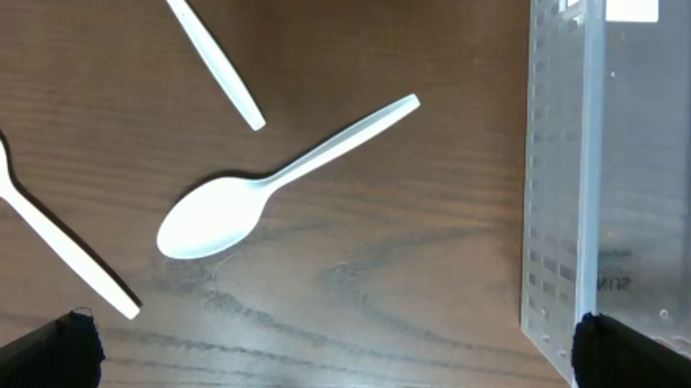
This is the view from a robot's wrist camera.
The distance from the camera to the white container at (676, 155) comes out to 30.9 cm.
The lateral shift required before the jaws line up with the white container at (676, 155) is 21.2 cm right.
